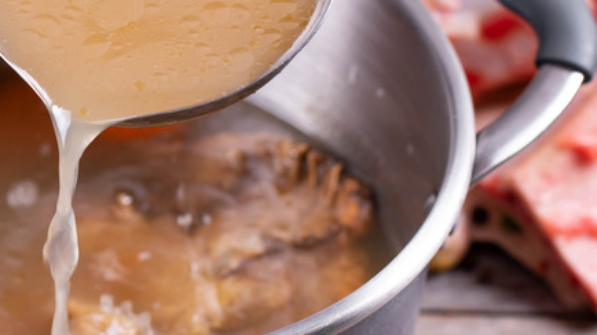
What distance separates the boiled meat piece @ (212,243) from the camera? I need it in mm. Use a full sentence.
The picture puts the boiled meat piece @ (212,243) at a depth of 515 millimeters.
